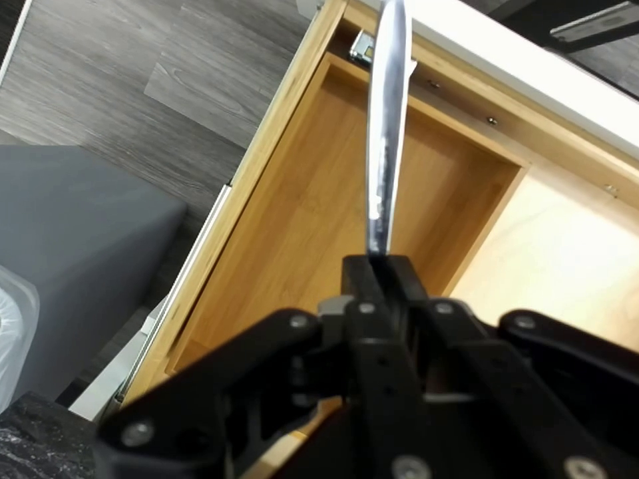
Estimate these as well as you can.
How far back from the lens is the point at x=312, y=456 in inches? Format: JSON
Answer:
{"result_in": 3.2}
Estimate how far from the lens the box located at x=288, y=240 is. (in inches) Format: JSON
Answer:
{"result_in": 15.5}
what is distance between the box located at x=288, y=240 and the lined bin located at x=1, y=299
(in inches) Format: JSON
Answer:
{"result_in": 10.4}
